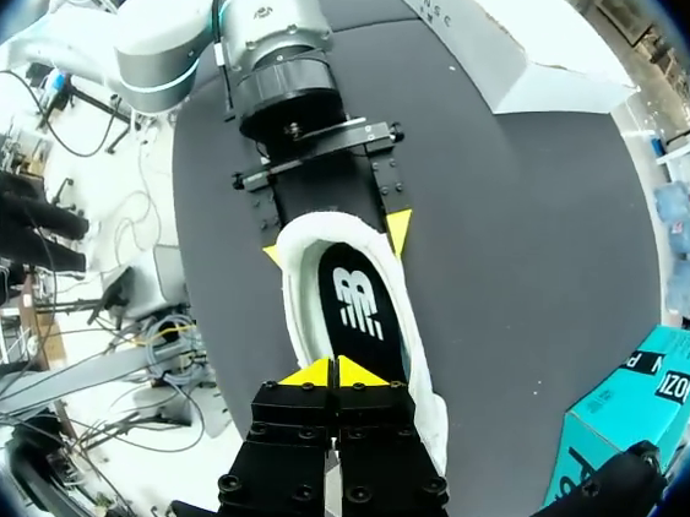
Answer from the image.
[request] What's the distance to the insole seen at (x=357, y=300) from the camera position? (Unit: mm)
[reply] 193 mm
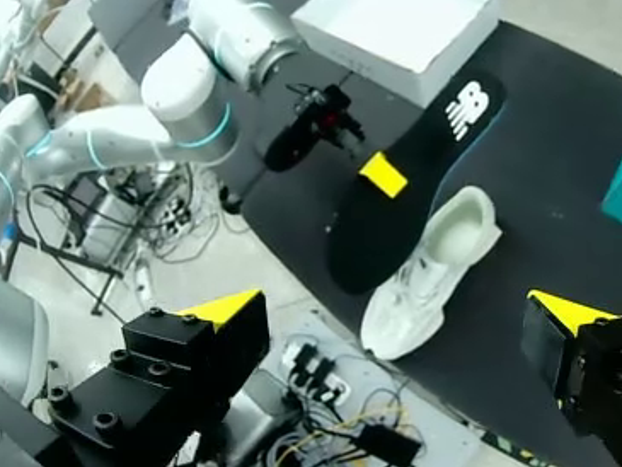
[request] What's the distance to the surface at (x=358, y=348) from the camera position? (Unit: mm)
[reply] 1220 mm
